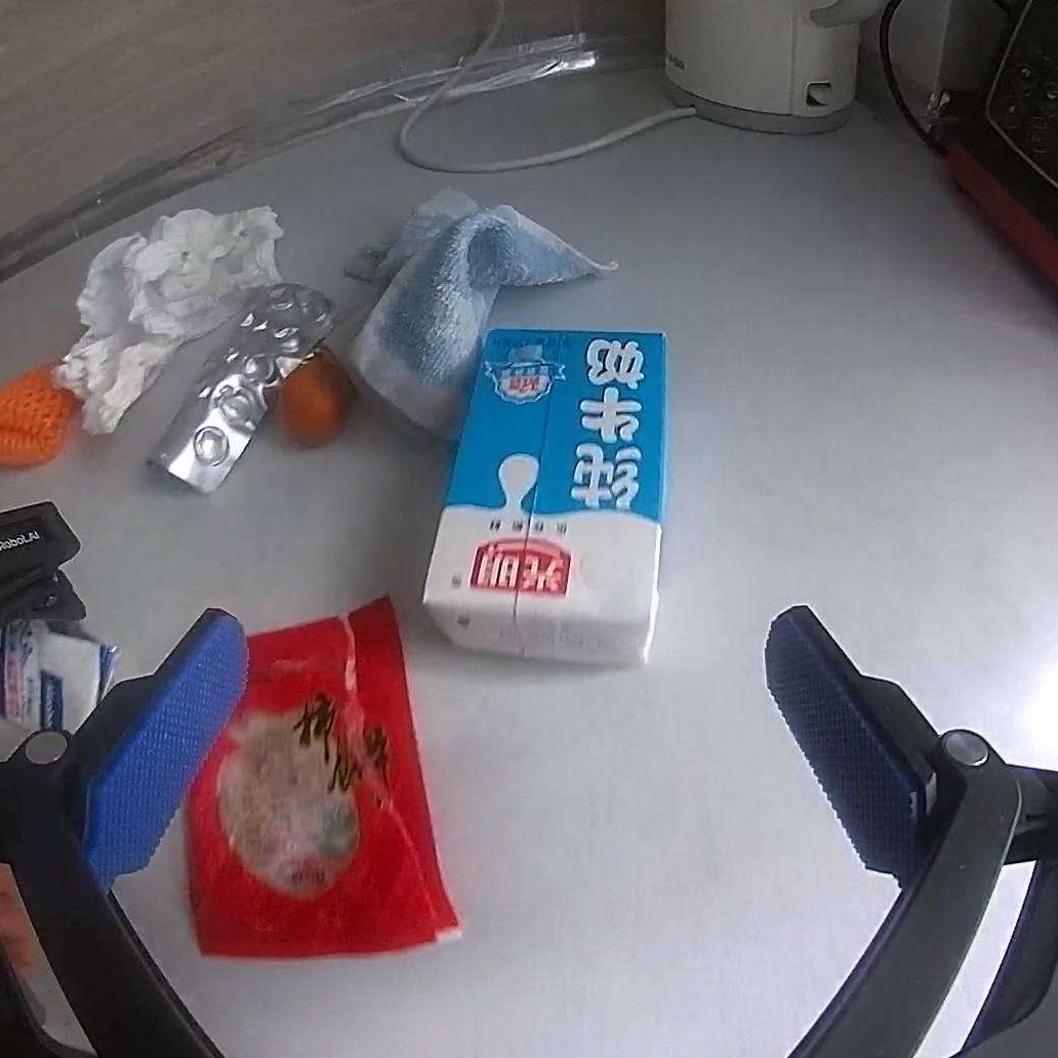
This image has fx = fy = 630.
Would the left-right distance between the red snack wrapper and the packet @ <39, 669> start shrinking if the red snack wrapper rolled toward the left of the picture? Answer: Yes.
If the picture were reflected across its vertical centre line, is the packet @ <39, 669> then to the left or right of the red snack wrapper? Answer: Right.
